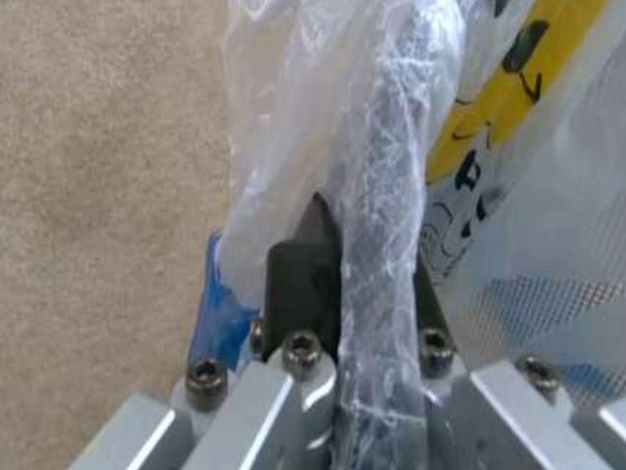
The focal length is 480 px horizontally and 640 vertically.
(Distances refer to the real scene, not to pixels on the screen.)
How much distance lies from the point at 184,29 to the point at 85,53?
0.303 feet

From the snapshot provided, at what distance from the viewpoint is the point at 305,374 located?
9.7 cm

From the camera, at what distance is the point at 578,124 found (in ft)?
0.638

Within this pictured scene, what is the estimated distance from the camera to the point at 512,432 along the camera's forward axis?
0.257 ft

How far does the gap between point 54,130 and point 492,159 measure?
0.366 meters

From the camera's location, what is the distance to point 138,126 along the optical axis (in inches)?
16.49

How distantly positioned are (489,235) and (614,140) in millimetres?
56

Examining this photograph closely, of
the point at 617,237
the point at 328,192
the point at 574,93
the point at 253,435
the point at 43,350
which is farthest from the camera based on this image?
the point at 43,350

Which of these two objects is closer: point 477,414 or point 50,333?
point 477,414

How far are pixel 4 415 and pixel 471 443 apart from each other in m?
0.350

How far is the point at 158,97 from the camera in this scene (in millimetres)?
430

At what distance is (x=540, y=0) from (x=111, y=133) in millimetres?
366

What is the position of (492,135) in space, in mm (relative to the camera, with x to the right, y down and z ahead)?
(63, -26, 170)

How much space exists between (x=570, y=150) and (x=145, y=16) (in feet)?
1.272

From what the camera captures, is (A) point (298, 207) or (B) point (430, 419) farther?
(A) point (298, 207)

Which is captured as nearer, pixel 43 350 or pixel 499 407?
pixel 499 407

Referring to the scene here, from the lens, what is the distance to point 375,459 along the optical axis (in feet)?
0.302

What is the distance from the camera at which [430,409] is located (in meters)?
0.096

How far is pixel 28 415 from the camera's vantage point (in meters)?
0.330

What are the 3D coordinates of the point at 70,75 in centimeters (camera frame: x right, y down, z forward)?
(-21.8, -10.7, 41.7)

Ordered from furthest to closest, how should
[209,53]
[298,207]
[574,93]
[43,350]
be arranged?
[209,53], [43,350], [574,93], [298,207]

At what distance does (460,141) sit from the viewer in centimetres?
16.5

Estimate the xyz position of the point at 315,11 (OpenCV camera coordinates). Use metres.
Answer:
(0.001, -0.049, 0.138)
